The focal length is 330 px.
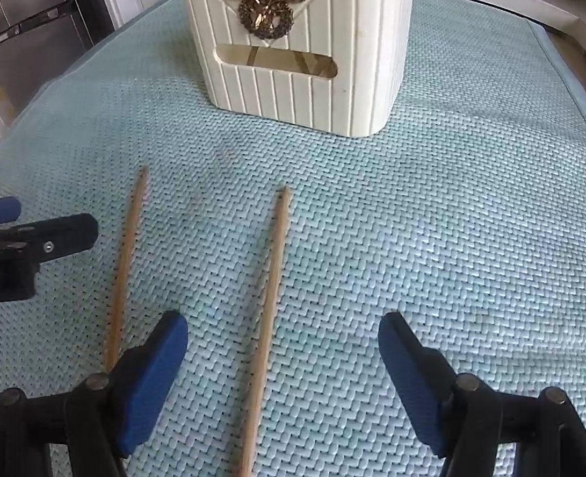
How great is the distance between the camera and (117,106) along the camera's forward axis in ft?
0.978

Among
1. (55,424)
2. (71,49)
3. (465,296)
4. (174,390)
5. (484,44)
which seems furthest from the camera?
(71,49)

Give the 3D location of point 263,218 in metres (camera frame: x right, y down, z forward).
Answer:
(-0.018, -0.012, 0.204)

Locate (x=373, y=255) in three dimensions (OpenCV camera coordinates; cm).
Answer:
(4.6, 1.0, 18.7)

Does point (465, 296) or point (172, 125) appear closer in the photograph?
point (465, 296)

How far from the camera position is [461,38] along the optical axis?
0.345m

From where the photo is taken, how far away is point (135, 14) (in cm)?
64.4

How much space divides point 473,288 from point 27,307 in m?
0.298

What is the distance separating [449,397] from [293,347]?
0.102 m

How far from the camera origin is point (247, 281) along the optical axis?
0.183 m

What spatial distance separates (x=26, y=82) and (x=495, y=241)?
154.9 centimetres

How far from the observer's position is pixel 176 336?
10.0 centimetres

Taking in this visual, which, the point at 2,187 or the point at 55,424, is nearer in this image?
the point at 55,424

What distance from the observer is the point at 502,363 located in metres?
0.145

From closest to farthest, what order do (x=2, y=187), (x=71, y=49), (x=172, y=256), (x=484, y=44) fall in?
(x=172, y=256)
(x=2, y=187)
(x=484, y=44)
(x=71, y=49)

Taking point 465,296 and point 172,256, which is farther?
point 172,256

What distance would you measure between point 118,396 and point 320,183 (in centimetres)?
17.9

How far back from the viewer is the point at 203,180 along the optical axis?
8.92 inches

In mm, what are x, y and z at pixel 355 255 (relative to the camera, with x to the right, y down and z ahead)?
(36, 10, 188)

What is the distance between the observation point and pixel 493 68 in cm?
30.0

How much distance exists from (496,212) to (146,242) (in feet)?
0.779

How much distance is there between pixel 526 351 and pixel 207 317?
18.4 cm

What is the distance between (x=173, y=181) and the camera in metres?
0.231
